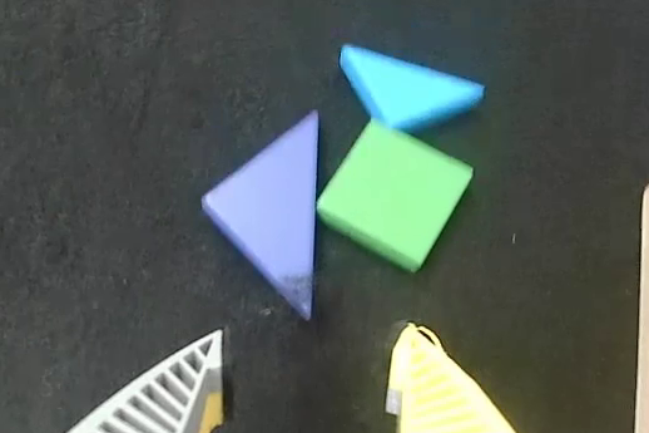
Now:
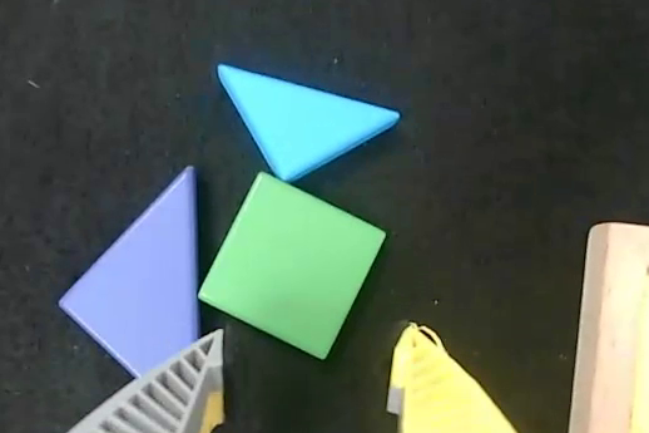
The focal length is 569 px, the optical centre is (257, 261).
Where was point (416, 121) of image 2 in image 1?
[493, 103]
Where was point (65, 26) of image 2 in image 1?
[225, 22]
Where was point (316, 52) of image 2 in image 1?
[414, 52]
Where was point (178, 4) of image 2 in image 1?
[311, 14]
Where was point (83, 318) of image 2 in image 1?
[220, 212]
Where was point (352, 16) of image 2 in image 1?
[443, 31]
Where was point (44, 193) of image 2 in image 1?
[193, 131]
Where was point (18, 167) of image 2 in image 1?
[175, 111]
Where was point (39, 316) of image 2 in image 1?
[177, 220]
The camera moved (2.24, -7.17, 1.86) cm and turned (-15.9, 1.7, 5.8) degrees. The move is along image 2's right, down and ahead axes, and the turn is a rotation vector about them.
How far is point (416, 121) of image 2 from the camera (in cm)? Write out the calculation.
Same point in image 1: (493, 103)
Lens distortion: small
With the camera's turn undone = (493, 103) rotated by (15.9, -1.7, -5.8) degrees = (476, -110)
Disparity in y = -110 - 121 = -231 px
Pixels from centre = -110 - 261 = -371 px
Depth = (focal length * move down - pixels from centre * move ahead) / disparity = (569 * (-7.17) - (-371) * 1.86) / (-231) = (-4079.73 - (-690.06)) / (-231) = -3389.67 / (-231) = 14.7 cm
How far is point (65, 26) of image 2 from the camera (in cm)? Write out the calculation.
Same point in image 1: (225, 22)
Lens distortion: small
With the camera's turn undone = (225, 22) rotated by (15.9, -1.7, -5.8) degrees = (163, -189)
Disparity in y = -189 - 26 = -215 px
Pixels from centre = -189 - 261 = -450 px
Depth = (focal length * move down - pixels from centre * move ahead) / disparity = (569 * (-7.17) - (-450) * 1.86) / (-215) = (-4079.73 - (-837)) / (-215) = -3242.73 / (-215) = 15.1 cm
